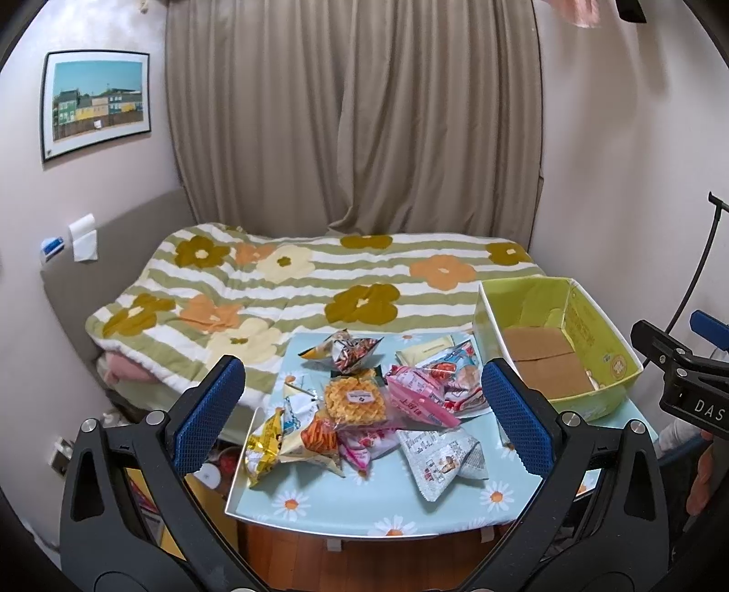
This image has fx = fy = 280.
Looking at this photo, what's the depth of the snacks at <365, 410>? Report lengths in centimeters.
36cm

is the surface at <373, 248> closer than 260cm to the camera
yes

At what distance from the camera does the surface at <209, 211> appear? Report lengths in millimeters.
1581mm

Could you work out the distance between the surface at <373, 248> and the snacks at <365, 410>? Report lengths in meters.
1.08m

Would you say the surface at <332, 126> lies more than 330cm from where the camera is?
no

